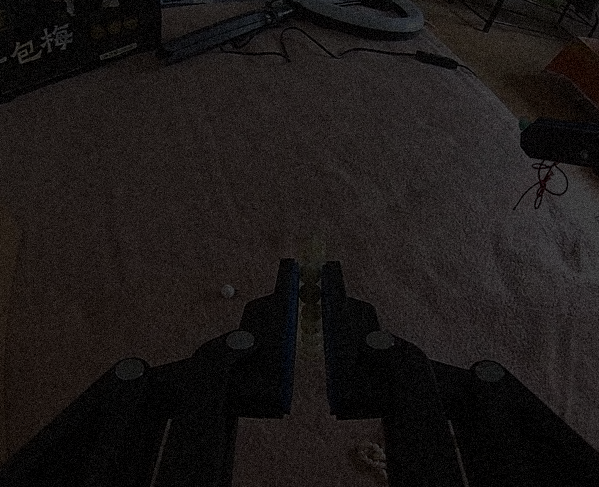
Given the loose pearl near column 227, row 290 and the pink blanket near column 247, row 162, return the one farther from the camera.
the pink blanket
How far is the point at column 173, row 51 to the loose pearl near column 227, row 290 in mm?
271 mm
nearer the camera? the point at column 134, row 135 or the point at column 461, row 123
the point at column 134, row 135
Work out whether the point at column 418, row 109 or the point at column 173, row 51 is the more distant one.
the point at column 418, row 109
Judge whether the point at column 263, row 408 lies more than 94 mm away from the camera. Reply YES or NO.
NO
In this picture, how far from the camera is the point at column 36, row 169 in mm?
251 mm
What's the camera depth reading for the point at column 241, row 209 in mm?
274 mm
